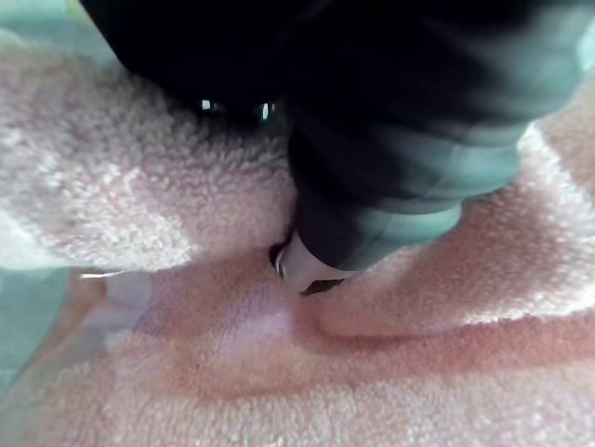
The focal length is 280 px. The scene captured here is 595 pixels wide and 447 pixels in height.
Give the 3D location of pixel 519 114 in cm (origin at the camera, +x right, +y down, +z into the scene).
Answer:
(3.9, -2.2, 5.1)

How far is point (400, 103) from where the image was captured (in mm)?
62

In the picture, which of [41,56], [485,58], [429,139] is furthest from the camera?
[41,56]

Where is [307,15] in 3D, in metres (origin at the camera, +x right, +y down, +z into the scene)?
(0.000, -0.044, 0.056)

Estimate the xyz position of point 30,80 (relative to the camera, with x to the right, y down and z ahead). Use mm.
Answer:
(-88, -49, 87)

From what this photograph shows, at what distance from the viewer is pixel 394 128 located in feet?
0.225

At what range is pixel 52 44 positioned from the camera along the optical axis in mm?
89

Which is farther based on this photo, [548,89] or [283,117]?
[283,117]

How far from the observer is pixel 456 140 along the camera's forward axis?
0.209 ft

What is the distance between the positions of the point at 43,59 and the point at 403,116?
0.113m

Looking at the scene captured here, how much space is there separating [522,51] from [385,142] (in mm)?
31

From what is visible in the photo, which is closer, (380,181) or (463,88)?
(463,88)

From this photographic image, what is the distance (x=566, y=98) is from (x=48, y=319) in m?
0.233

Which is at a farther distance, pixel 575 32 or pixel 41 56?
pixel 41 56

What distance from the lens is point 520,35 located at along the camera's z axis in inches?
1.73

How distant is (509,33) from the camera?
44 millimetres

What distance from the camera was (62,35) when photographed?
11.6cm

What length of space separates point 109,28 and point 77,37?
0.137 feet

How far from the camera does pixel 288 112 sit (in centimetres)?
7.4

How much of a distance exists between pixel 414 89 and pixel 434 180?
0.023 metres

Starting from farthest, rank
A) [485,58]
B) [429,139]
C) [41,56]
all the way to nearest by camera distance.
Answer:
[41,56] > [429,139] > [485,58]

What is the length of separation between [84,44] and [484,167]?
0.128 meters

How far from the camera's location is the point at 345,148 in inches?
2.95
